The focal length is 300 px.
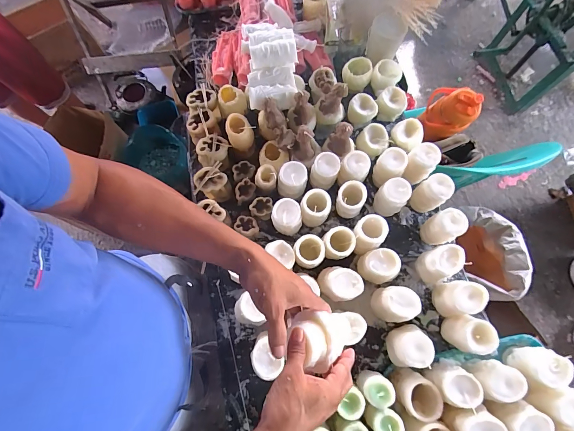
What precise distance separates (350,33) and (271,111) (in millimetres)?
388

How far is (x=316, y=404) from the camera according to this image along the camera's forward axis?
35.0cm

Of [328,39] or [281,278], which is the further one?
[328,39]

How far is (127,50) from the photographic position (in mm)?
1358

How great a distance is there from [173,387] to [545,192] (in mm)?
1794

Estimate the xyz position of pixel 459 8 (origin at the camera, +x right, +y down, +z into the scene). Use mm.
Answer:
(1087, -1302, 1913)

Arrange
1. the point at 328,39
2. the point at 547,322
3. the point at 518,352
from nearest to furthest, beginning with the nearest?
the point at 518,352 < the point at 328,39 < the point at 547,322

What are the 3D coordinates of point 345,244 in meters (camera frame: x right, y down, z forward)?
(0.124, 0.062, 0.644)

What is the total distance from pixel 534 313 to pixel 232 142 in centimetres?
145.3

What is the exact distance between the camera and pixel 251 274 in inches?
15.14

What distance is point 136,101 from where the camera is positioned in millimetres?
1425

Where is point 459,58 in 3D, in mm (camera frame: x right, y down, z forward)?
(966, -879, 1701)

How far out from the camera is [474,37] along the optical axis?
69.17 inches

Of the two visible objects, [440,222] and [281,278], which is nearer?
[281,278]

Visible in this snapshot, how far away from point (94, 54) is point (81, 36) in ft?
0.28

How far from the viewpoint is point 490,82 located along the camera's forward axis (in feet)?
5.47

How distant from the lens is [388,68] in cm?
79.0

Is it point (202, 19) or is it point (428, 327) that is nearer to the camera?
point (428, 327)

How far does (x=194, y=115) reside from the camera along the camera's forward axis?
716mm

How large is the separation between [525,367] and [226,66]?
939 millimetres

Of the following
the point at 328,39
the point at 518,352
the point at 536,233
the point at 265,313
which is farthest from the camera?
the point at 536,233

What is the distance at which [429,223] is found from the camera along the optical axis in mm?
646

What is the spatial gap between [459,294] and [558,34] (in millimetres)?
1424
